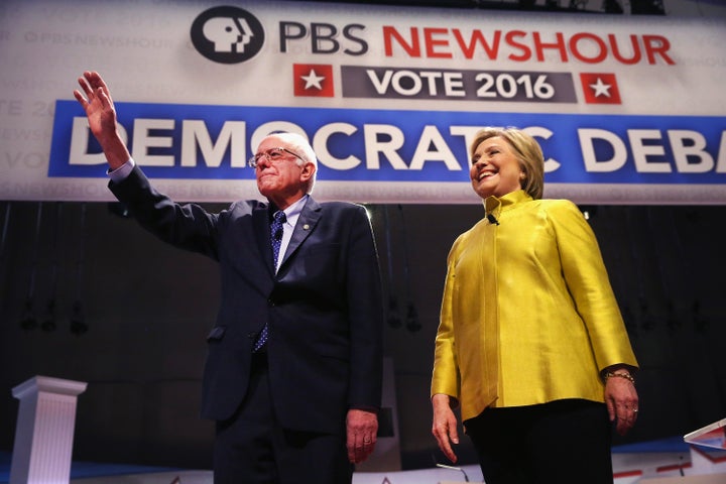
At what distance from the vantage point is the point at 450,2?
3.77 metres

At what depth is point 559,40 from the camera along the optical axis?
11.2ft

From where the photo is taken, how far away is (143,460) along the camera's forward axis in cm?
661

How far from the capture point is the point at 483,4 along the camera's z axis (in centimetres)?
377

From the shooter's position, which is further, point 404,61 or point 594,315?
point 404,61

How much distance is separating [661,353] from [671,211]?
1.81 m

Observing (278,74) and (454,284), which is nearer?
(454,284)

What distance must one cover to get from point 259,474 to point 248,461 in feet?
0.11

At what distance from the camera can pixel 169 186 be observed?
2799mm

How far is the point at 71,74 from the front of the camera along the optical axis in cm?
297

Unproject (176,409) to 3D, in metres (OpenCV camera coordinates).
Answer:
(-1.87, 1.69, 6.87)

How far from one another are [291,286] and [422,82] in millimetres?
2006

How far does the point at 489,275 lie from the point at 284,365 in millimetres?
463

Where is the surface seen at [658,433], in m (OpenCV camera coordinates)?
(3.19, 2.06, 7.36)

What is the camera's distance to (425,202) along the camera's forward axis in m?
2.91

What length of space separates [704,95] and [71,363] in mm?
6169

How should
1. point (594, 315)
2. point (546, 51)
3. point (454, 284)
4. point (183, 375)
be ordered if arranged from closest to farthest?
point (594, 315) < point (454, 284) < point (546, 51) < point (183, 375)

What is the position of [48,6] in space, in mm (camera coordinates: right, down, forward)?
(-1440, -1080, 3135)

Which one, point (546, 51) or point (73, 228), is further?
point (73, 228)

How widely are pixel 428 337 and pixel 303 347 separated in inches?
246

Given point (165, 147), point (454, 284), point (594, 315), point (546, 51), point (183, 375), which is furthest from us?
point (183, 375)

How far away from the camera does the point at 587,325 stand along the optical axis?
4.40 ft

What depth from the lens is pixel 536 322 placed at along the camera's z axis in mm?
1331
